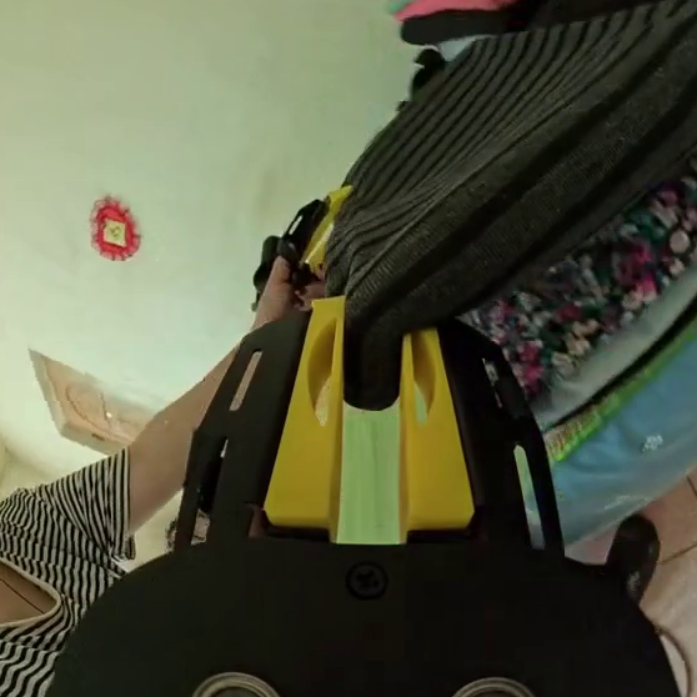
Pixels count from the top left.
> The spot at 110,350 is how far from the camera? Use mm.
1387
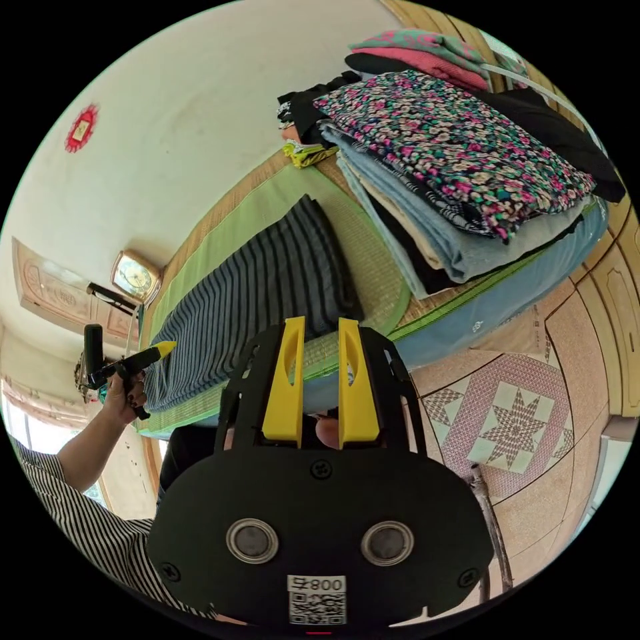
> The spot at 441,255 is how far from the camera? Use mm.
127
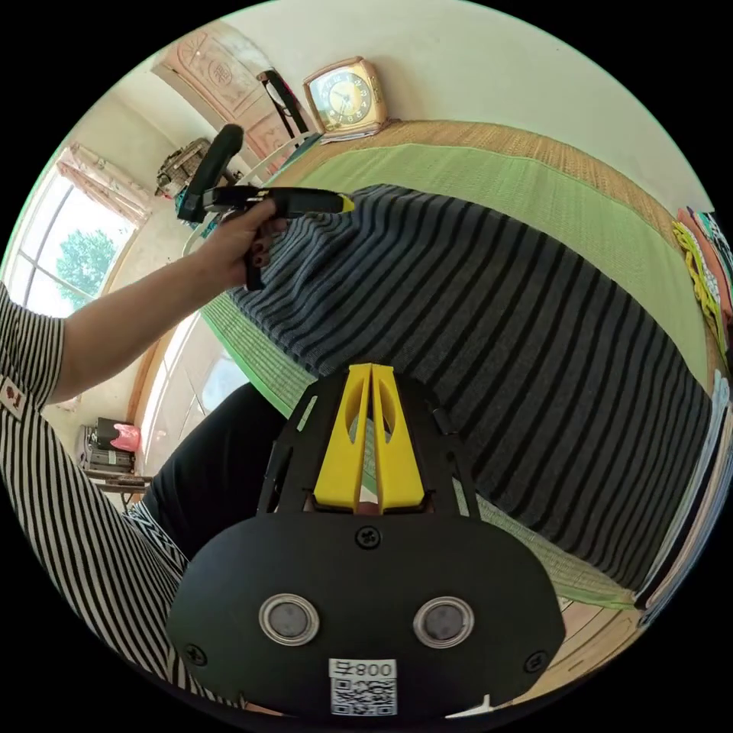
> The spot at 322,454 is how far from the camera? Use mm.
71
